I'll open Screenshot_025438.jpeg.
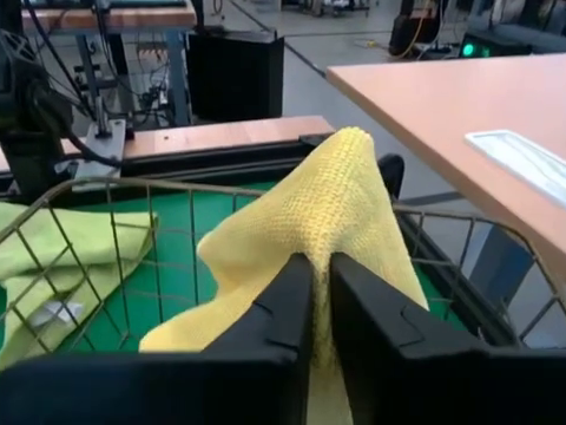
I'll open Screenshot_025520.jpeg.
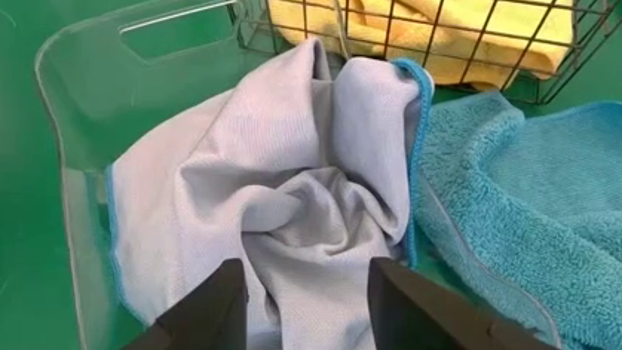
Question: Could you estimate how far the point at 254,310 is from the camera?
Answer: 21.5 centimetres

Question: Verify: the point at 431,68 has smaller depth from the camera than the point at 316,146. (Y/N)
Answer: N

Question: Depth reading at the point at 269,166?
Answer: 23.9 centimetres

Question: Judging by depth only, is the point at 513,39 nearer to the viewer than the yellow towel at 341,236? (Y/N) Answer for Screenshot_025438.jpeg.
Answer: N

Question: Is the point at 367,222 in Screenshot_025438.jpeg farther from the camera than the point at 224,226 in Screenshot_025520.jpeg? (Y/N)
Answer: N

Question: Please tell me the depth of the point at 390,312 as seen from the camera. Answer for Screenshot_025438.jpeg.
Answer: 7.0 centimetres

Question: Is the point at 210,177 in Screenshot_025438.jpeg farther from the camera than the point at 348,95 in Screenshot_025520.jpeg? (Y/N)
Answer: Y

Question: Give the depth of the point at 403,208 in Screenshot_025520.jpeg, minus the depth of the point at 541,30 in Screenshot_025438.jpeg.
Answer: -301.7 centimetres

